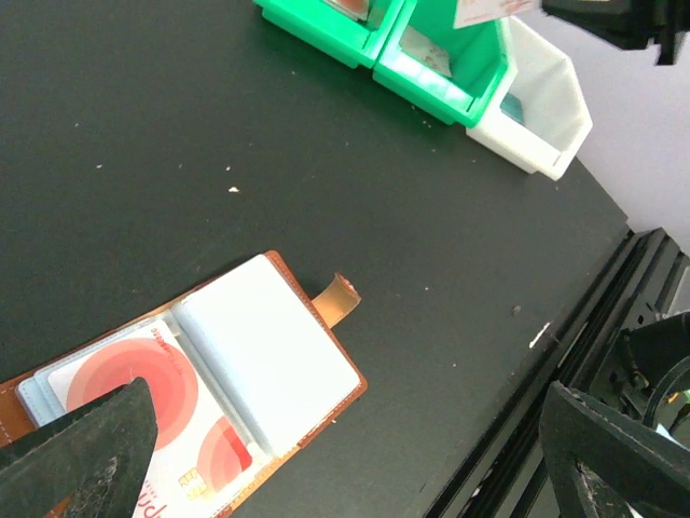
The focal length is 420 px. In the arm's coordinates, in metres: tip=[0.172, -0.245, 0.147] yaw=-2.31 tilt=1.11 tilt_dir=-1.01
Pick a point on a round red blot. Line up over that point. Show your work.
Round red blot: at (125, 360)
Going straight down, the gripper lands at: (211, 473)
Error right in the image ≈ -0.048 m
Error up in the image ≈ 0.044 m
Image right, in the arm's axes = (cos(yaw), sin(yaw)) = (cos(-2.31), sin(-2.31)) = (-0.674, -0.739)
Image up, in the arm's axes = (-sin(yaw), cos(yaw)) = (0.739, -0.674)
Move = error right × image right + error up × image up = -0.048 × (-0.674, -0.739) + 0.044 × (0.739, -0.674) = (0.065, 0.006) m
Target = tip + move = (0.172, -0.245) + (0.065, 0.006) = (0.237, -0.239) m
Length of the move = √(0.065² + 0.006²) = 0.065 m
Lined up before moving (within 0.02 m)? 0.065 ≥ 0.02, so no
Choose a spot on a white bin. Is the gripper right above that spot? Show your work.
White bin: at (544, 145)
Going straight down, the gripper lands at: (211, 473)
Error right in the image ≈ 0.278 m
Error up in the image ≈ 0.330 m
Image right, in the arm's axes = (cos(yaw), sin(yaw)) = (cos(-2.31), sin(-2.31)) = (-0.674, -0.739)
Image up, in the arm's axes = (-sin(yaw), cos(yaw)) = (0.739, -0.674)
Move = error right × image right + error up × image up = 0.278 × (-0.674, -0.739) + 0.330 × (0.739, -0.674) = (0.056, -0.428) m
Target = tip + move = (0.172, -0.245) + (0.056, -0.428) = (0.228, -0.673) m
Length of the move = √(0.056² + (-0.428)²) = 0.432 m
Lined up (within 0.02 m)? 0.432 ≥ 0.02, so no
